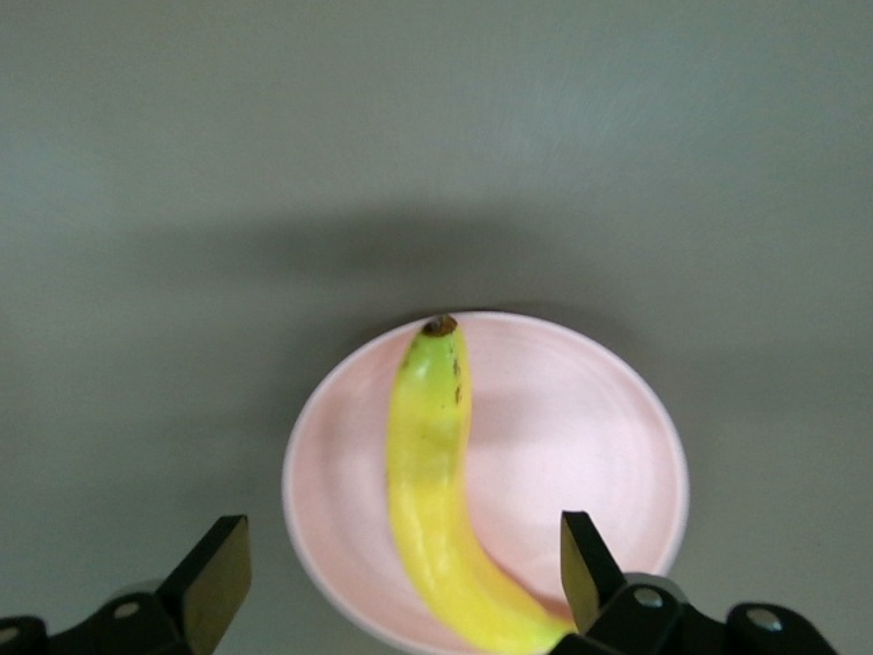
Q: Which way, and how far, should the hand shift sideways to be centered on the banana @ (434, 478)? Answer in m.
A: Lining my fingers up with the banana @ (434, 478) takes a sideways move of 0.01 metres to the right.
Q: The banana @ (434, 478) is how far from the camera? Answer in m.
A: From the viewpoint of this photo, the banana @ (434, 478) is 0.25 metres away.
Q: Estimate the distance between the camera and the pink plate @ (587, 437). Answer in m.
A: From the lens, the pink plate @ (587, 437) is about 0.26 metres away.
Q: how far left or right do the fingers have to go to be in line with the pink plate @ (587, 437)
Answer in m.
A: The horizontal offset in the image from the tool tip to the pink plate @ (587, 437) is 0.09 metres to the right.
